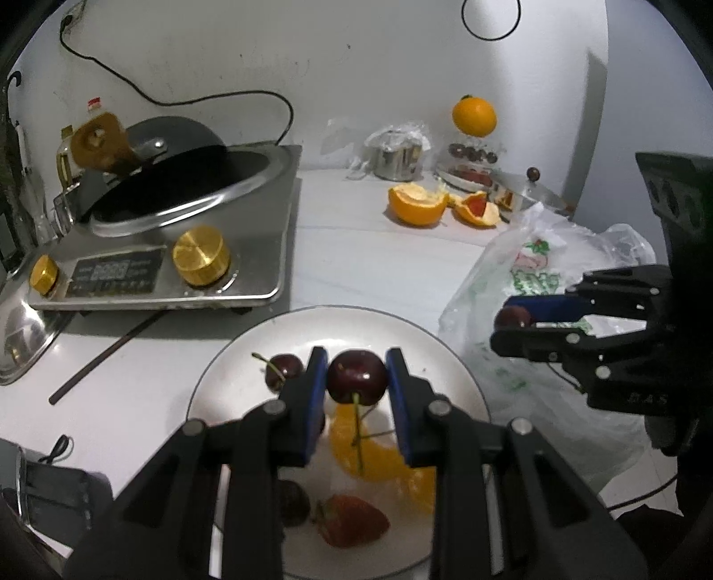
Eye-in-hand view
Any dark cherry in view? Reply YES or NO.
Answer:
YES
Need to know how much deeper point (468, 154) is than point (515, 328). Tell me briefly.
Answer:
About 36.6 cm.
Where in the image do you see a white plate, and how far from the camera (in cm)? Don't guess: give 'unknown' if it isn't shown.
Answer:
(428, 344), 18.7 cm
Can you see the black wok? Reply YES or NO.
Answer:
YES
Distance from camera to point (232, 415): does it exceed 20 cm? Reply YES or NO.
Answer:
NO
